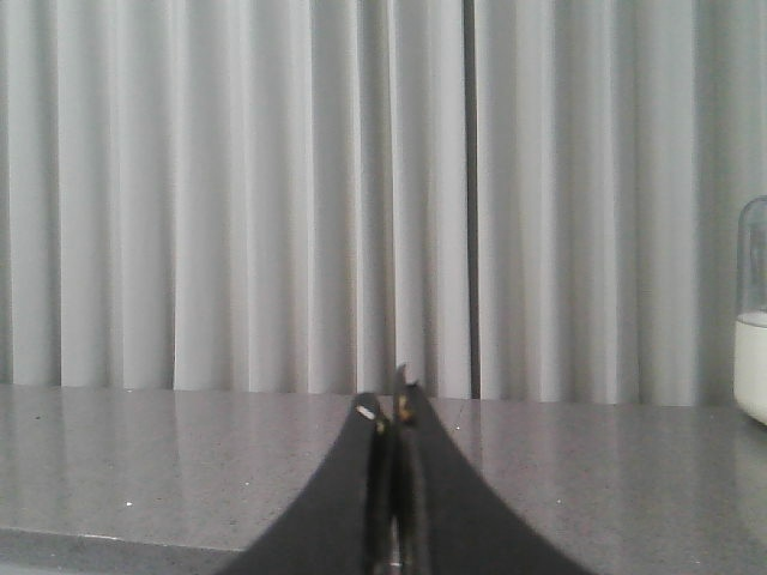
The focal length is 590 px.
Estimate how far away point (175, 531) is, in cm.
62.7
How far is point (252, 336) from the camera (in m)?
1.255
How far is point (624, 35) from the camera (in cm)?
105.6
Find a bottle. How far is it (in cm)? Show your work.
Pixel: (752, 228)
Edges: (750, 201), (750, 415)
Apparent size = 415 - 201 = 214 px
Actual size: about 33.4 cm
Depth = focal length * actual size / apparent size = 590 * 33.4 / 214 = 92.1 cm
